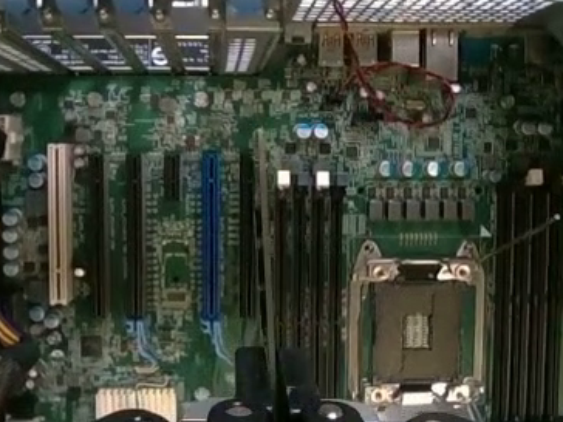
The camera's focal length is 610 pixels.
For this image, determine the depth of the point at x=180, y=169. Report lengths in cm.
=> 33 centimetres
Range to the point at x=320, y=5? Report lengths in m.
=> 0.27 metres
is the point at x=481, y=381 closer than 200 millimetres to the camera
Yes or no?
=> no
